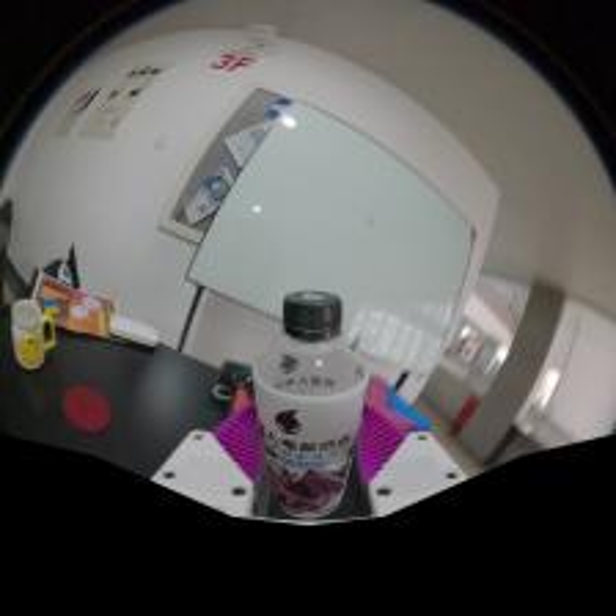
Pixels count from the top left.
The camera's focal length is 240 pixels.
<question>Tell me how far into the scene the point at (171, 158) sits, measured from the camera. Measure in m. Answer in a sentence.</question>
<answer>Looking through the camera, the point at (171, 158) is about 0.965 meters away.</answer>
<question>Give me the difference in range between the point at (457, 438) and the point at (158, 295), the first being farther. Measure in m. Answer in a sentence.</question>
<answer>The depth gap between the point at (158, 295) and the farther point at (457, 438) is 1.721 meters.</answer>
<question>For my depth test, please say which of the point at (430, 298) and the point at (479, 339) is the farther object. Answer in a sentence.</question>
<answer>Of the point at (430, 298) and the point at (479, 339), the more remote from the camera is the point at (479, 339).</answer>
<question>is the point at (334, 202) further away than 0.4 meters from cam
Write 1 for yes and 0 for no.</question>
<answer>1</answer>
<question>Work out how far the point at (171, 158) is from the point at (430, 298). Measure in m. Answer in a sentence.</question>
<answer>The distance of the point at (171, 158) from the point at (430, 298) is about 1.556 meters.</answer>
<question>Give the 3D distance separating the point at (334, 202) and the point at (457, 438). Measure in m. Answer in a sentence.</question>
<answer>The real-world distance between the point at (334, 202) and the point at (457, 438) is approximately 3.966 meters.</answer>
